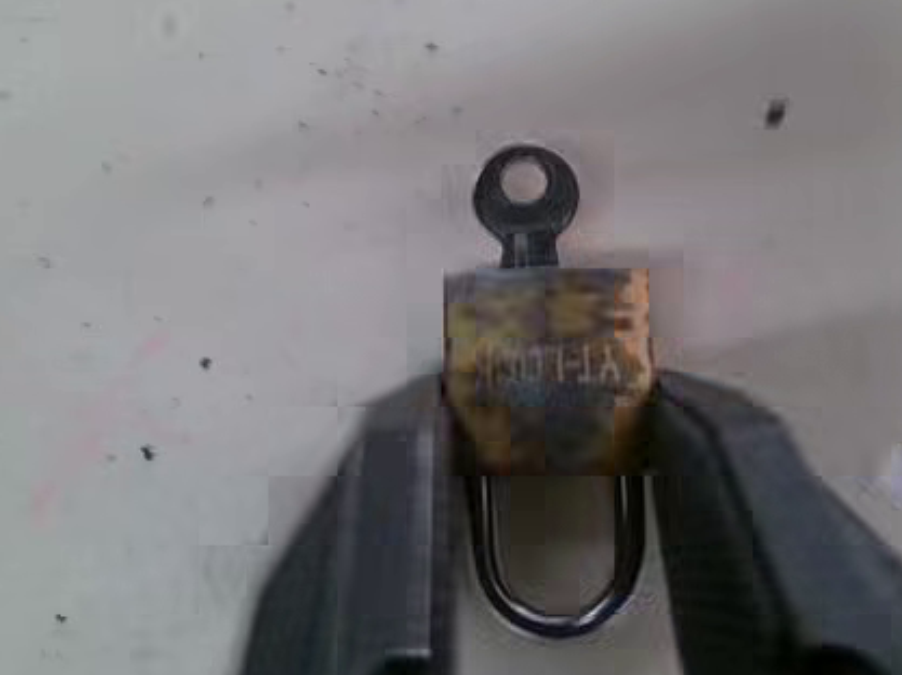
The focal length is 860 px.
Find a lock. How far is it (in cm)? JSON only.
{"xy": [550, 349], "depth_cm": 9.4}
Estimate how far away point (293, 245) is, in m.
0.112
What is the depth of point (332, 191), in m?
0.113
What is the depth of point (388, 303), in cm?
10.8
